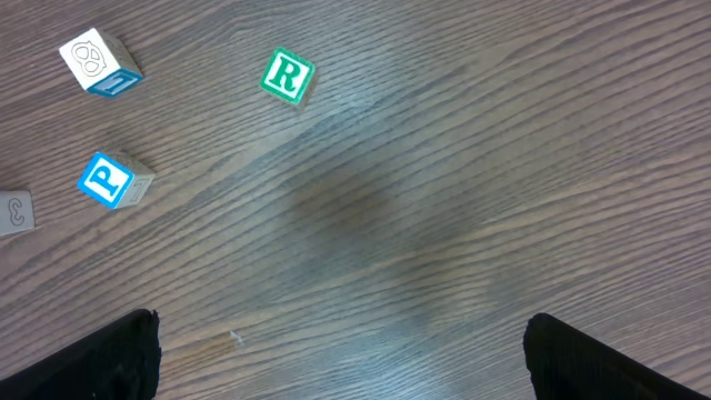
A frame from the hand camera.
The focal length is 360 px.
[INFO] the spot at pixel (531, 143) depth from viewpoint: 27.8 cm
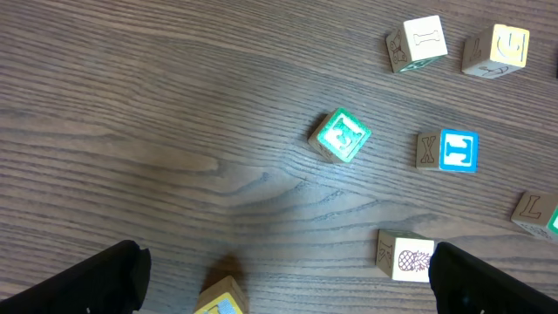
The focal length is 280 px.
[INFO] the spot at pixel (46, 288) depth from viewpoint: 6.1 cm
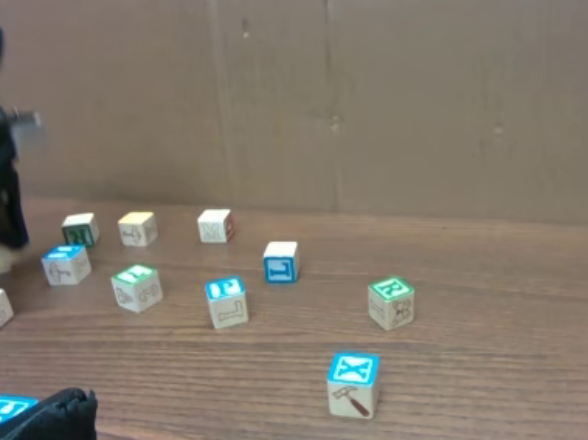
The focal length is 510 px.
[INFO] the spot at pixel (225, 169) depth from viewpoint: 68.2 cm
